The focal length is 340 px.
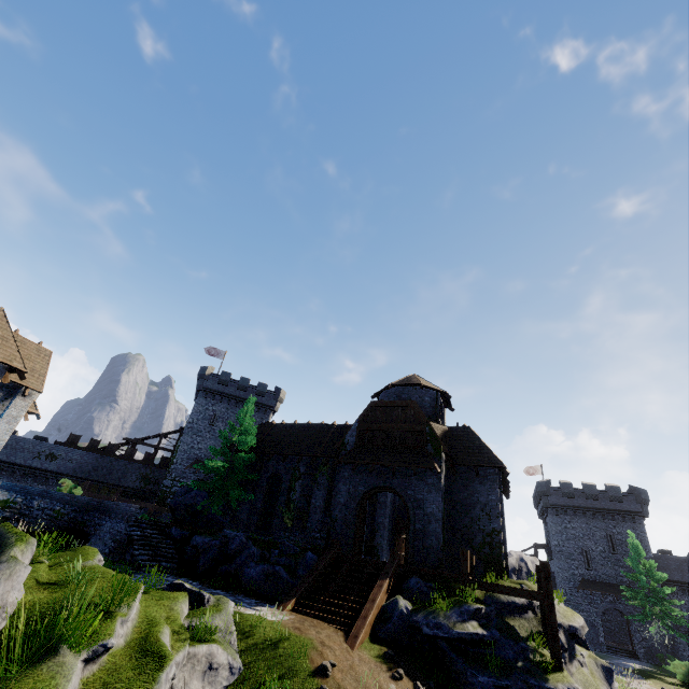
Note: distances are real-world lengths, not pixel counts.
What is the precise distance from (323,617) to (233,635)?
418 cm

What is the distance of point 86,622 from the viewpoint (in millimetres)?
5969

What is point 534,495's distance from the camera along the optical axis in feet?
172

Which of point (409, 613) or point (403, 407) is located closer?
point (409, 613)

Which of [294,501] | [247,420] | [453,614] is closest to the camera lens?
[453,614]

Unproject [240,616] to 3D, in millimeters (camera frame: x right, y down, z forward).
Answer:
(-3190, 8347, 10578)

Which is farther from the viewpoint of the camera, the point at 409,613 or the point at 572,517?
the point at 572,517

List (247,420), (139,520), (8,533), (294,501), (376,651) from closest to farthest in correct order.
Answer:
1. (8,533)
2. (376,651)
3. (139,520)
4. (294,501)
5. (247,420)

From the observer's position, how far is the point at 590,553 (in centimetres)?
4138

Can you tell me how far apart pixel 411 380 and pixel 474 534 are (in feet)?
37.1

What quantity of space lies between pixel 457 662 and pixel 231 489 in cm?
1692

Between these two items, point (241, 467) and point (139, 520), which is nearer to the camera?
point (139, 520)

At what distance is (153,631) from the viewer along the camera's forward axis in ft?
23.6

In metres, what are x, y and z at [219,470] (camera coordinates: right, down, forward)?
(-8.66, 8.74, 23.80)

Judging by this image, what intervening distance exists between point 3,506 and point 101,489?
923 inches

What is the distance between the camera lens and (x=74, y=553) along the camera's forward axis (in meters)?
9.20

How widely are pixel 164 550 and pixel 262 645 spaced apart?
1061cm

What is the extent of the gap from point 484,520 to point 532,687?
360 inches

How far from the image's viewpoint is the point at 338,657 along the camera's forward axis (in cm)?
1000

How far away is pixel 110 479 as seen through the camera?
38.5m

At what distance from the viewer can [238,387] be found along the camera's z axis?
46188 millimetres

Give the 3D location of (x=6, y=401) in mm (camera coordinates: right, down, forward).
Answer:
(-20482, 3430, 20906)

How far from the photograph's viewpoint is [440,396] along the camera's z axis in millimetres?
28344
